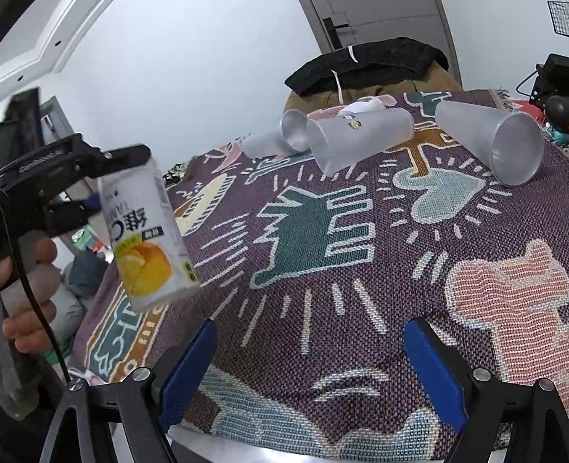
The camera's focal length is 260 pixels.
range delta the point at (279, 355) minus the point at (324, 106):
-20.8 inches
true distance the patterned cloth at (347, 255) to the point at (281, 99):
69.3 inches
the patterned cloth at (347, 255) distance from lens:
9.3 inches
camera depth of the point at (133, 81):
67.4 inches
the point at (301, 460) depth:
4.7 inches
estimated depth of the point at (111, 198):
6.6 inches
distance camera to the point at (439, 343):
3.2 inches
